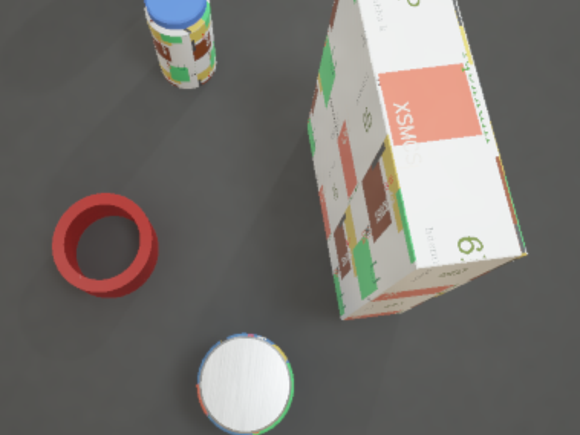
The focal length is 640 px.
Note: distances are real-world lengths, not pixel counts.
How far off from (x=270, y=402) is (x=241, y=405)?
0.078 ft

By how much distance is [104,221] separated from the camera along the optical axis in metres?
0.676

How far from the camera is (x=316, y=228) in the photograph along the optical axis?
687 mm

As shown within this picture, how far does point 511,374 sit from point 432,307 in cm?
9.6

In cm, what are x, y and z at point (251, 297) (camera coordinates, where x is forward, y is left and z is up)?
(66.6, 4.0, -8.2)

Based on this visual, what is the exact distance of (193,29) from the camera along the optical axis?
0.599m

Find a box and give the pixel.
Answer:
(404, 137)

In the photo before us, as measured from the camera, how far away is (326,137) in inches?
23.40

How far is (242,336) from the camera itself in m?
0.551

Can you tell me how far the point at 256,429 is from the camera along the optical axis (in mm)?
533

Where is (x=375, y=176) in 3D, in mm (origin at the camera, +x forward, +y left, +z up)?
(425, -56, 27)

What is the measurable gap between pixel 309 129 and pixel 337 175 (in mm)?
144

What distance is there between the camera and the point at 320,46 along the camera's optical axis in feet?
2.430

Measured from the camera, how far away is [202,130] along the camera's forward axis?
70.7 cm
